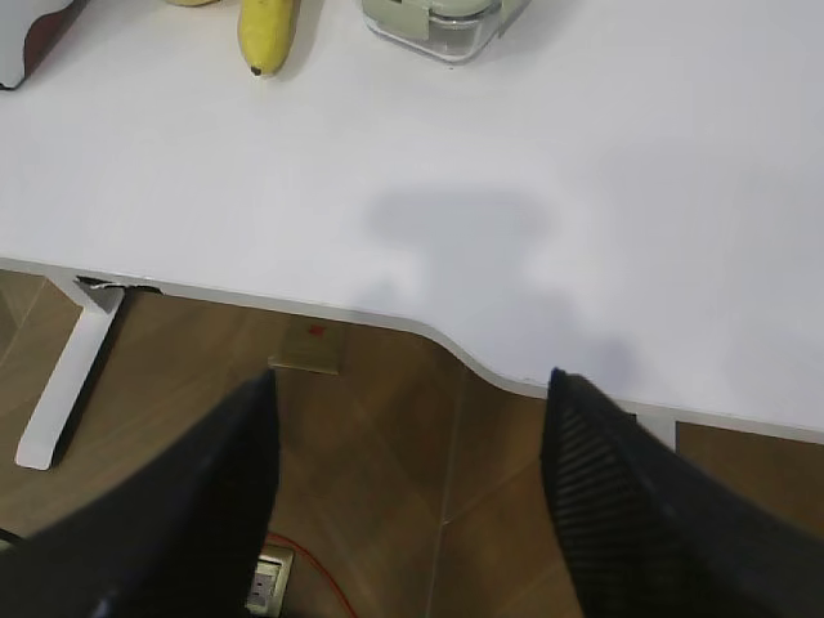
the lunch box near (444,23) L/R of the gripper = Right.
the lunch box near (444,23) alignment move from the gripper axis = Right: 3 cm, up: 6 cm.
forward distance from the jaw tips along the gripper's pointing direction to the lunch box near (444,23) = 29 cm.
